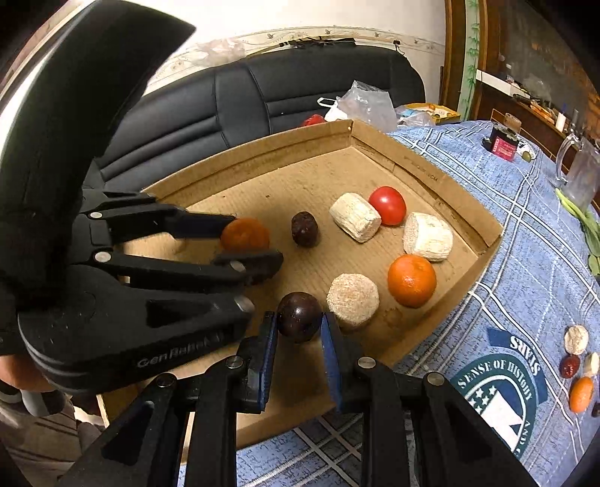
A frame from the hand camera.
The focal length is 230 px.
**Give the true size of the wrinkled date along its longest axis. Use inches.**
1.1in

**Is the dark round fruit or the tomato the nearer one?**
the dark round fruit

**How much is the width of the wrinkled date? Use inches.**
0.7in

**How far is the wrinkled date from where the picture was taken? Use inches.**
6.1in

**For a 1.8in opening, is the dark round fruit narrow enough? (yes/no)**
yes

